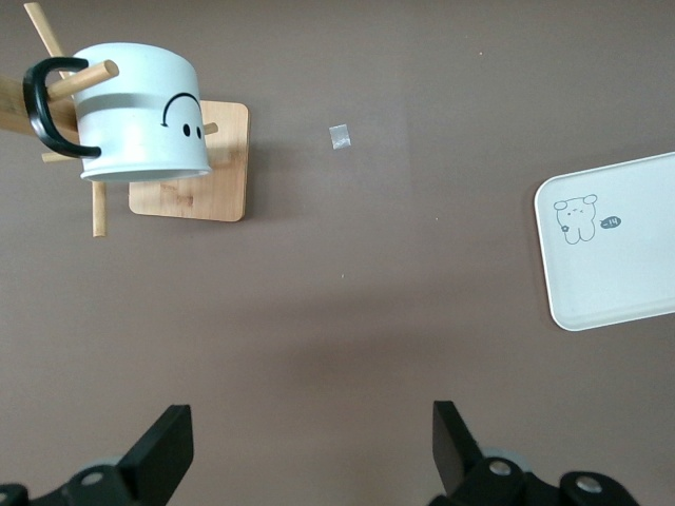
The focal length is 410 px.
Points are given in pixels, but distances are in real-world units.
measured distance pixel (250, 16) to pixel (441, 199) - 355 mm
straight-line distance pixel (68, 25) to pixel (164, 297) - 391 mm
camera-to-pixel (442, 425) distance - 133 mm
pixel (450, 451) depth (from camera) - 123 mm
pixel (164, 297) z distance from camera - 586 mm
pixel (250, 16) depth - 540 mm
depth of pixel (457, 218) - 564 mm
